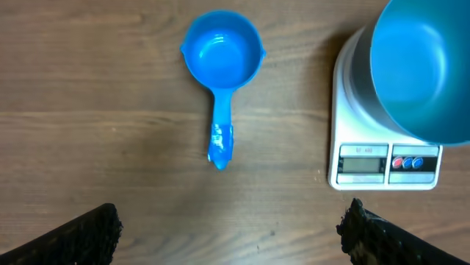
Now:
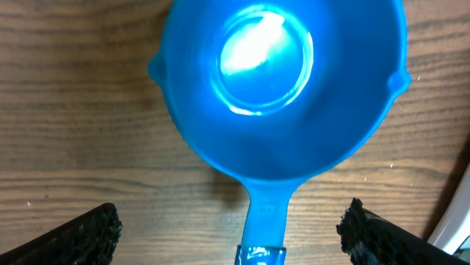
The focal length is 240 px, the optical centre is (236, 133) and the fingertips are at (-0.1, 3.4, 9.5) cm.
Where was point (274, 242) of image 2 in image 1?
[226, 122]
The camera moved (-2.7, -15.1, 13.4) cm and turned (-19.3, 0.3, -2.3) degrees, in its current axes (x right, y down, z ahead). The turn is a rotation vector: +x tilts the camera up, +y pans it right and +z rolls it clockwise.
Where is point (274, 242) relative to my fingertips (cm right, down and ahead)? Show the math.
In image 1: (226, 122)
Lens distortion: small
Without the rotation = (226, 122) rotated by (19.3, -0.3, 2.3) degrees = (226, 36)
Disparity in y = 36 - 242 = -206 px
Pixels from centre = 36 - 133 = -97 px
Depth = (focal length × move down - pixels from centre × move ahead) / disparity = (240 × (-15.1) - (-97) × 13.4) / (-206) = (-3624 - (-1299.8)) / (-206) = -2324.2 / (-206) = 11.3 cm
Right of the camera = (x - centre x) × depth / focal length = (274 - 236) × 11.3 / 240 = 1.8 cm
Down from the camera = (y - centre y) × depth / focal length = (242 - 133) × 11.3 / 240 = 5.1 cm
Offset = (right, down, depth) - fingertips = (1.8, 5.1, 11.3) - (-0.1, 3.4, 9.5) = (1.9, 1.7, 1.8) cm
Between the fingers? no
